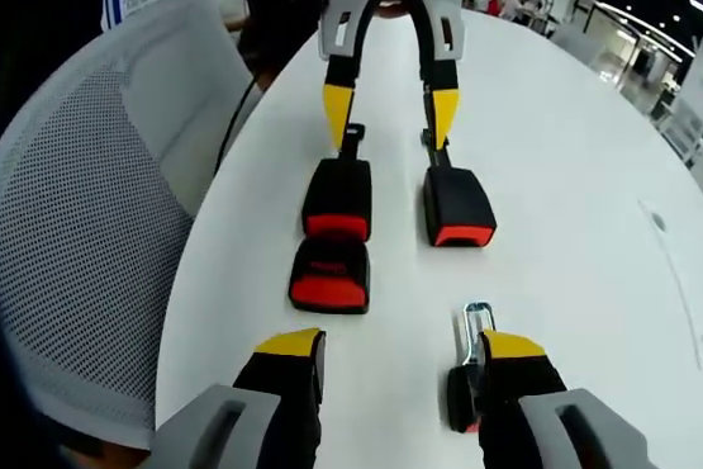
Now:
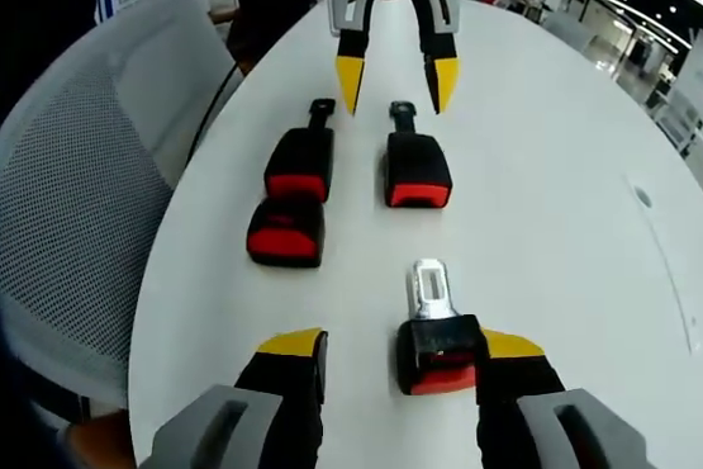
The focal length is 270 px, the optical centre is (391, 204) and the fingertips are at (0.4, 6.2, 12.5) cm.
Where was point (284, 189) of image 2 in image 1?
[324, 230]
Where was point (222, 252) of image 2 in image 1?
[255, 291]
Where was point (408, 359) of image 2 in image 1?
[462, 402]
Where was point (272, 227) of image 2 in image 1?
[318, 275]
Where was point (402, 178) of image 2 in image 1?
[447, 218]
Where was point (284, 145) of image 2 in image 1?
[318, 178]
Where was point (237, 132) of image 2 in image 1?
[260, 154]
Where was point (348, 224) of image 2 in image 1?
[392, 266]
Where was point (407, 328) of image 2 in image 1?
[460, 373]
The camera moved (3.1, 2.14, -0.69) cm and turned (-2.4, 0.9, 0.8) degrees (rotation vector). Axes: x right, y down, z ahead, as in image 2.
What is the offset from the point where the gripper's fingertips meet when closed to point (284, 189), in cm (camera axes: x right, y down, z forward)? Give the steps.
In image 1: (324, 230)
Lens distortion: too large to triangulate
Estimated depth: about 19.1 cm
Right of the camera: about -8.1 cm
Down from the camera: about -1.1 cm
From the fingertips = (right, down, depth) - fingertips = (-8.1, -1.1, 19.1) - (0.4, 6.2, 12.5) = (-8.5, -7.3, 6.6) cm
Between the fingers? no
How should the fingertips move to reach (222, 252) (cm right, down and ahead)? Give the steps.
In image 1: (255, 291)
Lens distortion: too large to triangulate
Estimated depth: about 17.3 cm
Right of the camera: about -12.8 cm
Down from the camera: about 3.7 cm
From the fingertips = (right, down, depth) - fingertips = (-12.8, 3.7, 17.3) - (0.4, 6.2, 12.5) = (-13.2, -2.5, 4.8) cm
Between the fingers? no
